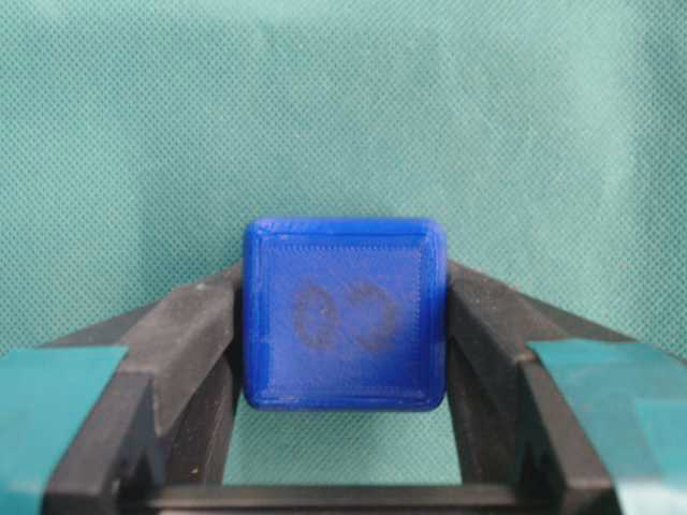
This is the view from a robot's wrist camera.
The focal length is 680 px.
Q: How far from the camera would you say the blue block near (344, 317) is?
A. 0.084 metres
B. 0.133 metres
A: B
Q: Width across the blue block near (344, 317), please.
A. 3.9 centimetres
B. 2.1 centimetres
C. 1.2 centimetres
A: A
